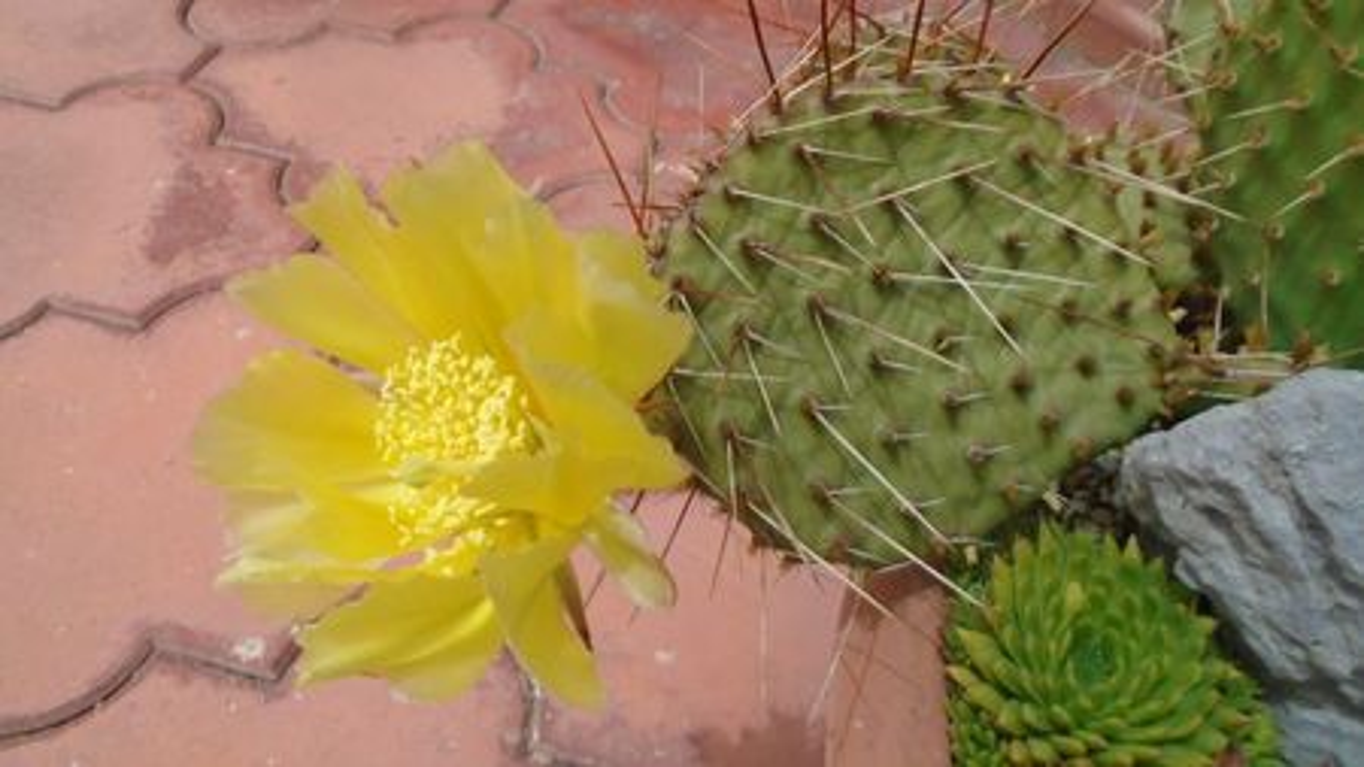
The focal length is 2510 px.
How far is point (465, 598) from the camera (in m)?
0.354
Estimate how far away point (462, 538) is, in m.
0.371
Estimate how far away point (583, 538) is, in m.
0.355
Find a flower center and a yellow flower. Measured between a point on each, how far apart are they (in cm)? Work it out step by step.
Flower center: pixel (447, 438), depth ≈ 37.1 cm
Yellow flower: pixel (444, 428), depth ≈ 36.9 cm
Offset across the image ≈ 0.1 cm
Depth offset = 37.1 − 36.9 = 0.2 cm
Total distance = √(offset across the image² + depth offset²) = √(0.1² + 0.2²) = 0.2 cm
